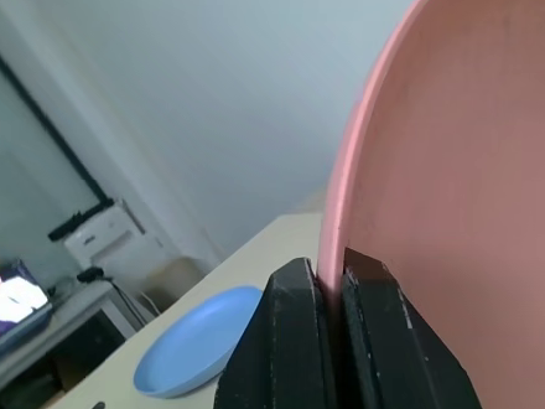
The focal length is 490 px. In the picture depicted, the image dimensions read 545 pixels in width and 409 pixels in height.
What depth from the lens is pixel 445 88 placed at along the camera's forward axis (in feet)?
0.412

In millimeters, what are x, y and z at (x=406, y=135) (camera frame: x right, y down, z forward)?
(32, -16, 118)

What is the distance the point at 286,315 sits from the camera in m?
0.070

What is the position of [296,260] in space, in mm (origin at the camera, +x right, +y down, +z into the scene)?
(4, 10, 82)

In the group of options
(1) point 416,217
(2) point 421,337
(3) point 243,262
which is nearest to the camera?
(2) point 421,337

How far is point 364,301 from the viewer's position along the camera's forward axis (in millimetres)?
72

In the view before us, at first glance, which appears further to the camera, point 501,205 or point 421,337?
point 501,205

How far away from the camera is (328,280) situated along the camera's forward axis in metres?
0.081

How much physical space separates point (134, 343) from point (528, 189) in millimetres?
731

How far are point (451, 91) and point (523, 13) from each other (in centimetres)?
3.5

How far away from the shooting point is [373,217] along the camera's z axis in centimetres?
10.9

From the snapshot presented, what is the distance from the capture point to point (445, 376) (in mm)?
63

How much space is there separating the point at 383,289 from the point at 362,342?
0.011 meters

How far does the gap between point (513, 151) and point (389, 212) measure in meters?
0.054

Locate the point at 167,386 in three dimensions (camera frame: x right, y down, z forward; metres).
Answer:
(-0.126, 0.218, 0.576)

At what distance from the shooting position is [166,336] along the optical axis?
2.239 ft

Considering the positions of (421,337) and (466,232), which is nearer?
(421,337)

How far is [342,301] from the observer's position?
0.077m

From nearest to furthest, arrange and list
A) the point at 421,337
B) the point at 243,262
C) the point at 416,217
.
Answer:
the point at 421,337
the point at 416,217
the point at 243,262

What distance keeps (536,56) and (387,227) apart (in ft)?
0.256

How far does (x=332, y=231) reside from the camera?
0.083 meters

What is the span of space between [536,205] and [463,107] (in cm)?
4.0
